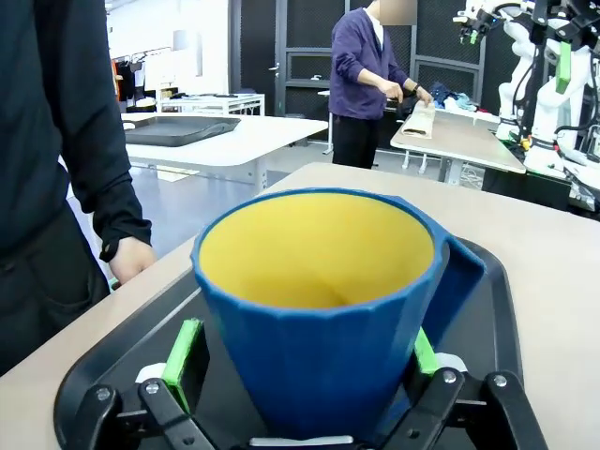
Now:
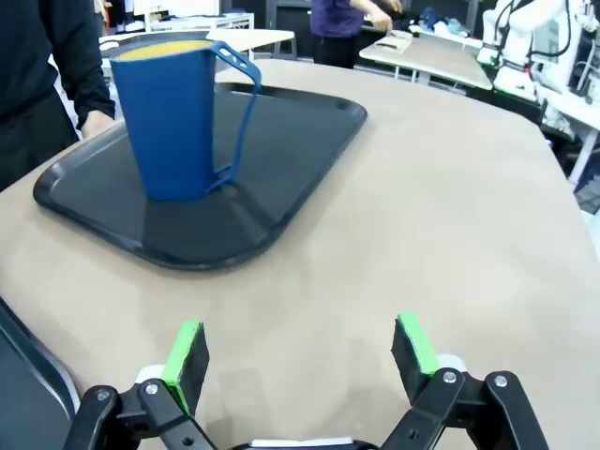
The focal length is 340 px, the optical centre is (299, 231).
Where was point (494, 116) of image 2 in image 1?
[582, 230]
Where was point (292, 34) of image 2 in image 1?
[325, 124]
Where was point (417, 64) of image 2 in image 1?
[450, 151]
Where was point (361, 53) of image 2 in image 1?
[392, 142]
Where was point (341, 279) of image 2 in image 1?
out of view
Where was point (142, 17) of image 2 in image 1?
[152, 93]
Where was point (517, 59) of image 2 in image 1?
[545, 137]
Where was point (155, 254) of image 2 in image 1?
out of view
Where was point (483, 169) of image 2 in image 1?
out of view
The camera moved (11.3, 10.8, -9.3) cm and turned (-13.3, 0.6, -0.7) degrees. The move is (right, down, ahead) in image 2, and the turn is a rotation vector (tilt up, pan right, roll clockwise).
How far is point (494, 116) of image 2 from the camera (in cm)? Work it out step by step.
In image 1: (582, 230)
Lens distortion: too large to triangulate
Depth ~ 49.6 cm
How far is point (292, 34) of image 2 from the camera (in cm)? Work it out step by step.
In image 1: (325, 124)
Lens distortion: too large to triangulate
Depth ~ 108.8 cm
